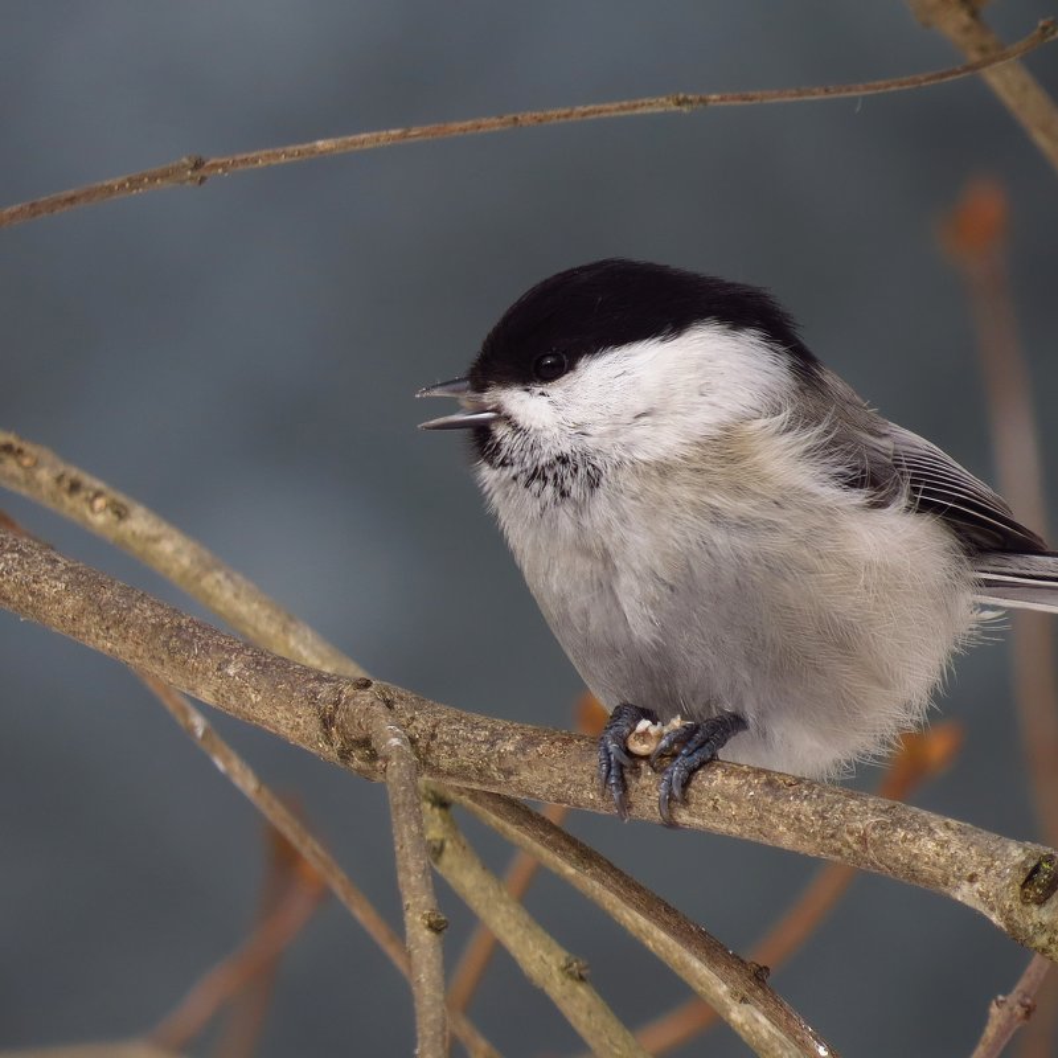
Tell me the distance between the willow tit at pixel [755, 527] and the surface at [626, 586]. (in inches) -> My estimate is 0.7 in.
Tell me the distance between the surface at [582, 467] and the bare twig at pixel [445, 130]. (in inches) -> My estimate is 2.0 in.
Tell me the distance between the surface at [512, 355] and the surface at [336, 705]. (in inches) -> My estimate is 2.4 in.
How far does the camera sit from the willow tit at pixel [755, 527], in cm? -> Maybe 30.1 cm.
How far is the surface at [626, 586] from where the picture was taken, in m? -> 0.300 m from the camera.
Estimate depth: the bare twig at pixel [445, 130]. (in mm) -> Its depth is about 271 mm.
